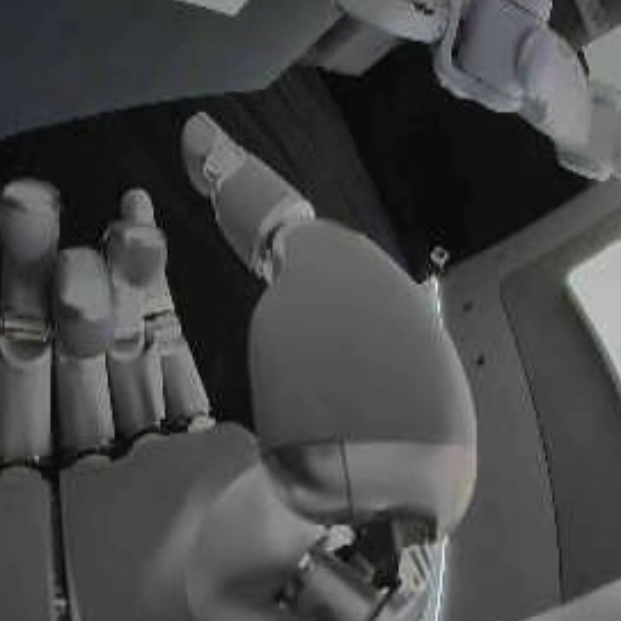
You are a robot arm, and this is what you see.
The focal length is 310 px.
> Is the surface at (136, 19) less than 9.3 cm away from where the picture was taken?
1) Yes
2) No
2
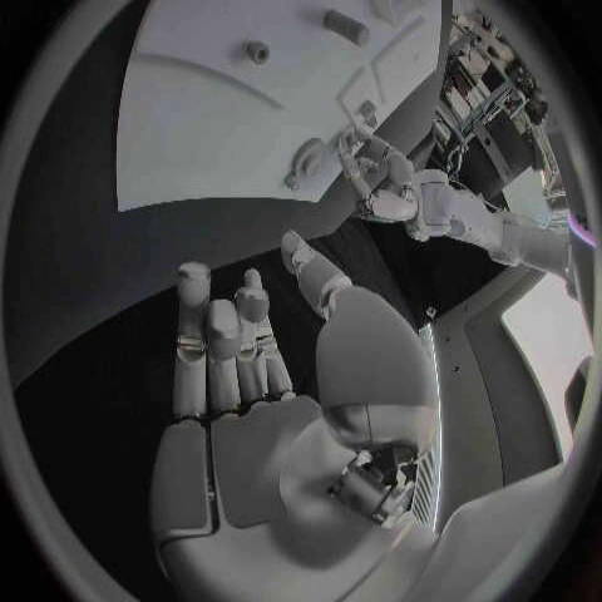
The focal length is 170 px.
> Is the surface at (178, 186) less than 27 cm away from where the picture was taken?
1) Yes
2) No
1
